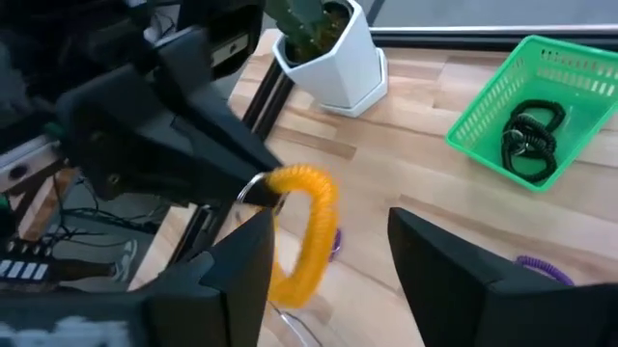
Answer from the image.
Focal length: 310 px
distance from camera to the spot at pixel (296,219): 51 centimeters
closer to viewer the plant at (332,48) vs the orange coil at (308,231): The orange coil
Distance (the plant at (332,48), the orange coil at (308,231)): 35 centimeters
the spot at pixel (333,221) range from camera: 10 centimeters
